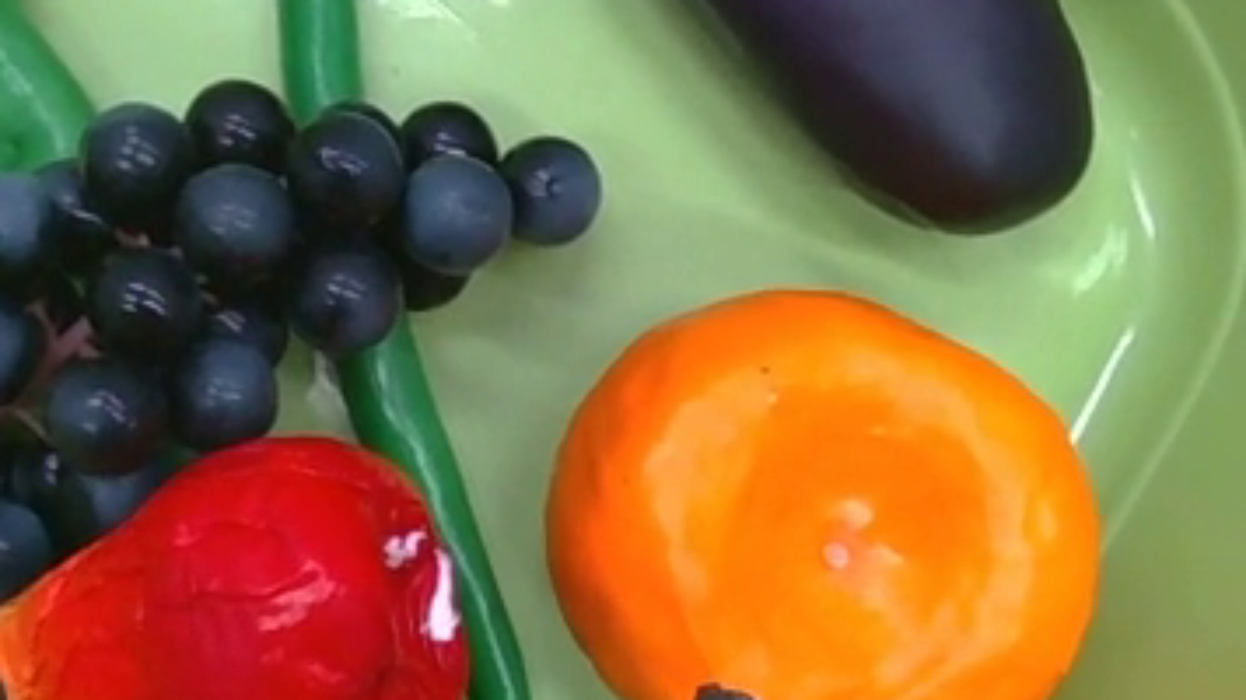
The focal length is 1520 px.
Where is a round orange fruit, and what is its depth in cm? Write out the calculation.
Location: (817, 509)
Edge pixels: (555, 479), (1098, 583)
Span in the image = √((1098 - 555)² + (583 - 479)²) = 553 px
Physical span ≈ 8.3 cm
Depth = focal length · physical span / span in the image = 1520 · 8.3 / 553 = 22.8 cm
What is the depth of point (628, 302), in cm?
27.8
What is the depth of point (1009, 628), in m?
0.223
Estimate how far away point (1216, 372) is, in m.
0.263
